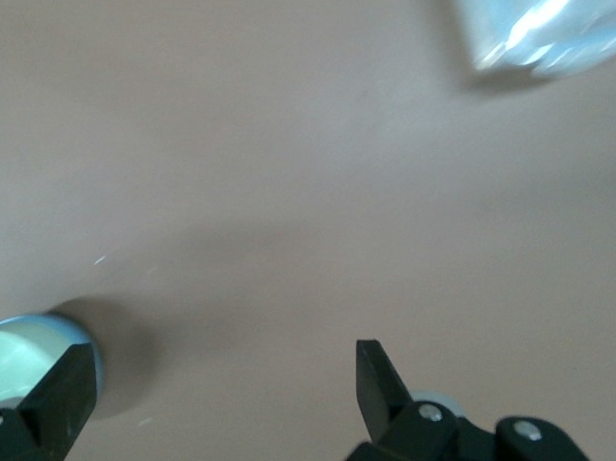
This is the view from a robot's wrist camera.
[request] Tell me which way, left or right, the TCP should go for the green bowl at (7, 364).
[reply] Confirmed: left.
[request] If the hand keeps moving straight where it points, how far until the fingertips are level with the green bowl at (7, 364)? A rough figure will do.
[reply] I'd say 26 centimeters.
